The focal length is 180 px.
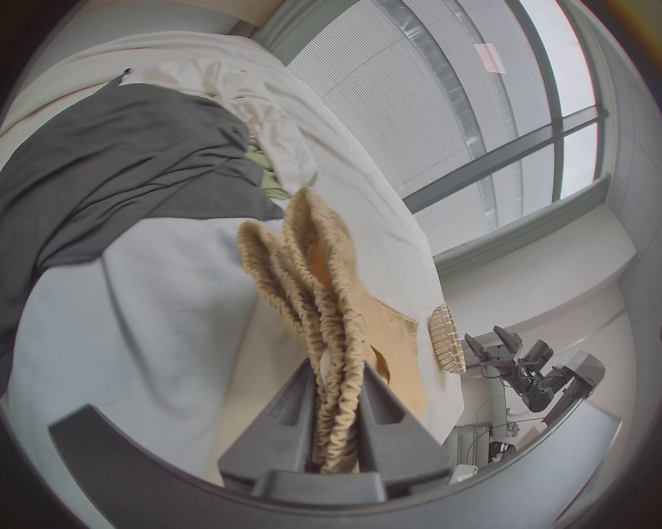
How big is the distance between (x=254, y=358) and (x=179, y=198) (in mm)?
153

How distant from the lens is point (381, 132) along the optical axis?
0.993m

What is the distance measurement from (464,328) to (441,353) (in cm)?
157.7

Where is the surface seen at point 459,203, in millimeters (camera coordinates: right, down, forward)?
(1092, -523, 1263)

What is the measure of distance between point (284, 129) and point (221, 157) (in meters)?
0.159

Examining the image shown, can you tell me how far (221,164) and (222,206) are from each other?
0.048 metres

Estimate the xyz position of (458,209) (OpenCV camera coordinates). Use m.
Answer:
(1.120, -0.481, 1.321)

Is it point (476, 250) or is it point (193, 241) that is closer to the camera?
point (193, 241)

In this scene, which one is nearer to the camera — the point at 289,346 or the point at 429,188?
the point at 289,346

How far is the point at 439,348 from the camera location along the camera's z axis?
50.0 centimetres

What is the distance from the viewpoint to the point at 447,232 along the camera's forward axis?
155.1 centimetres

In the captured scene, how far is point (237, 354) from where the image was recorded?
13.7 cm

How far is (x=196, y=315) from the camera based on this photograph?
11.0cm

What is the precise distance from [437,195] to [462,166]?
34.3cm

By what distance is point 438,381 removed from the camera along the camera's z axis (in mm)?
482

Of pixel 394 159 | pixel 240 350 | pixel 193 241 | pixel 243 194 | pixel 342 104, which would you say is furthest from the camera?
pixel 394 159

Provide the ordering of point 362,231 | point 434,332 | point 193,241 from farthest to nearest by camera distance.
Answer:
point 434,332
point 362,231
point 193,241

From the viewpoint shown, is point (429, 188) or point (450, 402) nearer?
point (450, 402)

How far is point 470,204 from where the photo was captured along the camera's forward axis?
125.4 centimetres

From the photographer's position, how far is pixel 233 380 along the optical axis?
0.124 metres

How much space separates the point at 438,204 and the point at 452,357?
127.9cm

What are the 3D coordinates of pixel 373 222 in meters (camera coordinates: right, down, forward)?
(0.124, -0.120, 0.496)

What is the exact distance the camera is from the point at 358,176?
0.557m
